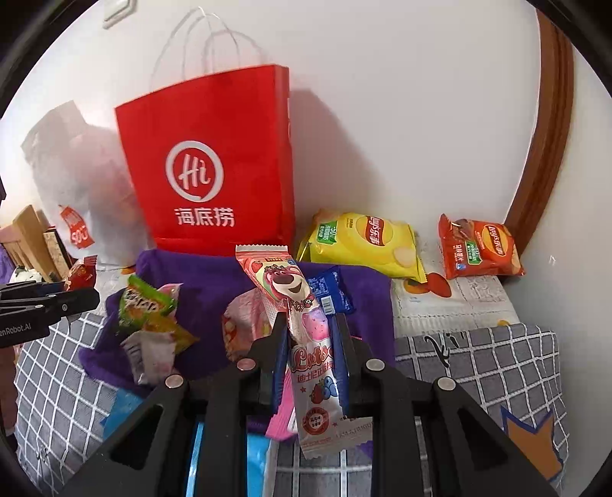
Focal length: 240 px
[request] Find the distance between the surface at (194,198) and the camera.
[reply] Roughly 10.9 in.
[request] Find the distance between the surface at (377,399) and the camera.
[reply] Roughly 2.6 in.
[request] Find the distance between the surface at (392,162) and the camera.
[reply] Roughly 13.5 in.
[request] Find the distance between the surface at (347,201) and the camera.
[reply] Roughly 15.5 in.
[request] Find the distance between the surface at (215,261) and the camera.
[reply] Roughly 12.2 in.
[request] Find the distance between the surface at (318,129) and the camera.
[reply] Roughly 12.5 in.
